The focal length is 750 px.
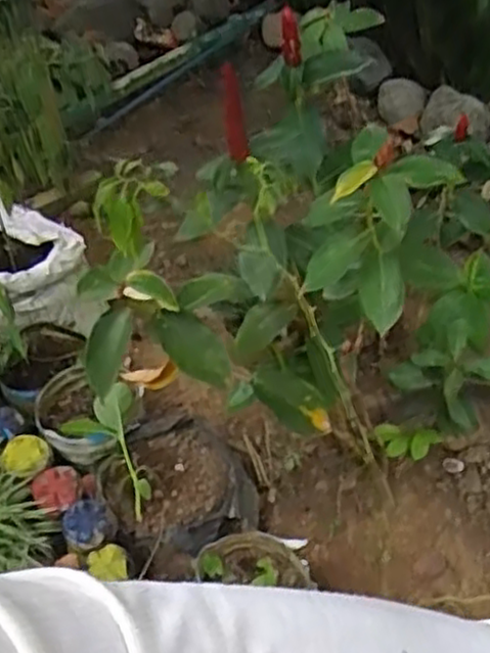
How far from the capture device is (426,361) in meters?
1.186

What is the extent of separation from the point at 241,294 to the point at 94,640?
2.654ft

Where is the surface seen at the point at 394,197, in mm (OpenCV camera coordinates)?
(144, -123, 748)

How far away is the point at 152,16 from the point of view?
8.502ft

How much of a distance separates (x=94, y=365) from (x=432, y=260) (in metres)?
0.402

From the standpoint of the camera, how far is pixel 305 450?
1552mm

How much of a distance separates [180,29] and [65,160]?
122.8 cm

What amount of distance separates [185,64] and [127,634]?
2.389m

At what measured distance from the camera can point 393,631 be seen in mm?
278

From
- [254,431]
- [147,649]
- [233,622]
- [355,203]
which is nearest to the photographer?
[147,649]

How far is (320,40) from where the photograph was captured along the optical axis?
3.894 ft

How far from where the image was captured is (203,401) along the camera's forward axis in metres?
1.633

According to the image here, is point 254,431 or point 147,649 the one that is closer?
point 147,649

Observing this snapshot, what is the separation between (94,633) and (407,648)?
127 mm

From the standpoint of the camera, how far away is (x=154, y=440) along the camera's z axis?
1412mm

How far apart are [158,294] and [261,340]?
13.16 inches

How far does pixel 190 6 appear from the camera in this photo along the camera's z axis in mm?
2569

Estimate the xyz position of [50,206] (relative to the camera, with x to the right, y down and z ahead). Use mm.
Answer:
(-519, -315, 2058)

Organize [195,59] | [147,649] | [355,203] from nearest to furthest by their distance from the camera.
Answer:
[147,649] → [355,203] → [195,59]

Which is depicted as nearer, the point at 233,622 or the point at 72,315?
the point at 233,622

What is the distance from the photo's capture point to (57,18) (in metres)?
2.531

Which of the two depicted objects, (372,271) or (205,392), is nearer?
(372,271)

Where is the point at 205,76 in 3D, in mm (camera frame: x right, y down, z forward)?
(-121, -750, 2378)
